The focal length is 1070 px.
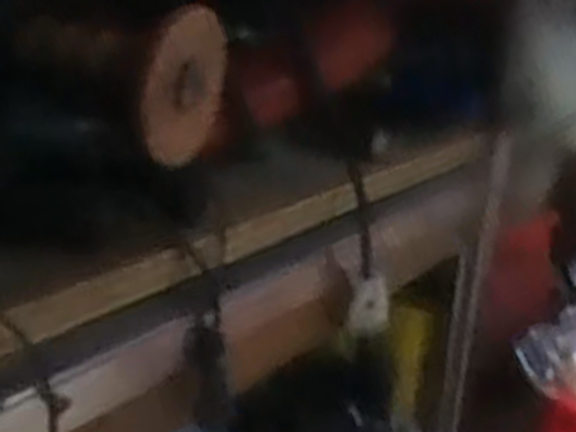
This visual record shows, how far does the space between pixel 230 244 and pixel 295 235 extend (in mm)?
65

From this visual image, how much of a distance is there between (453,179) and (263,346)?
296 mm

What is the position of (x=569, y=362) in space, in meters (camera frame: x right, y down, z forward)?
(0.233, 0.121, 0.898)

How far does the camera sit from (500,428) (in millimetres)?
1079

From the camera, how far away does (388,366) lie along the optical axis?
0.872 meters

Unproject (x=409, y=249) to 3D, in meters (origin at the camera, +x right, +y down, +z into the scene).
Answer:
(0.089, 0.024, 0.787)

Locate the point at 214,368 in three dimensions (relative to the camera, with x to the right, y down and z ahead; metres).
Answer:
(-0.036, 0.074, 0.516)

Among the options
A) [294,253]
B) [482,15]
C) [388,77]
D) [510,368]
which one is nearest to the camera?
[294,253]

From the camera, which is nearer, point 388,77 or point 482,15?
point 388,77

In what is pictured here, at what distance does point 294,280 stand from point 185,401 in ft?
0.342

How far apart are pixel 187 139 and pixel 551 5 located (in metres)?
0.561

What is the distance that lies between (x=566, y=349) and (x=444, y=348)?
100 mm

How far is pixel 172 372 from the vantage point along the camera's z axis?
47.3 centimetres

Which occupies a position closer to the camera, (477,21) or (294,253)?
(294,253)

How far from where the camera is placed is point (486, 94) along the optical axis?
813 millimetres

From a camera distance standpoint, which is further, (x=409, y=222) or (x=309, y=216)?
(x=409, y=222)

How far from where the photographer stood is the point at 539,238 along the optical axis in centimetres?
125.7

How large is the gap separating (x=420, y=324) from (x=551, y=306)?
44.0 cm

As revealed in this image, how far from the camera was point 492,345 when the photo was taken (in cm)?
121.9

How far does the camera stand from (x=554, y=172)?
122.9cm

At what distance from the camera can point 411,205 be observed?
0.749 metres

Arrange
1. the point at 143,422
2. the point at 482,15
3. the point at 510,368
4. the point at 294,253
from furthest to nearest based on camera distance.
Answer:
the point at 510,368 → the point at 482,15 → the point at 294,253 → the point at 143,422

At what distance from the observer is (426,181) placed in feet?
2.492
